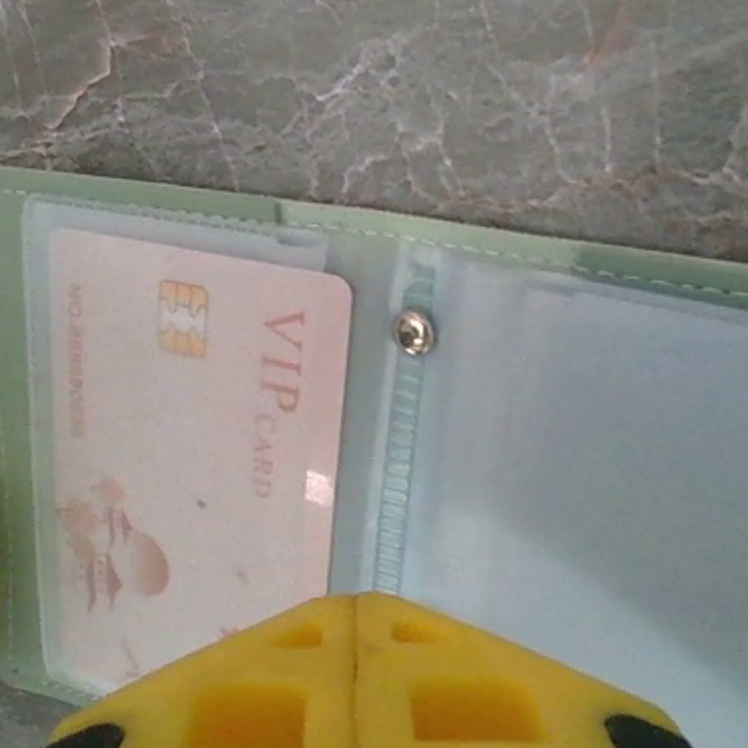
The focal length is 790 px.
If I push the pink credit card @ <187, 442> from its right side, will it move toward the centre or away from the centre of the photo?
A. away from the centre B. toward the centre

A. away from the centre

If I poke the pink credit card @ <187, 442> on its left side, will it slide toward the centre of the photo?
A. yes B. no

A. yes

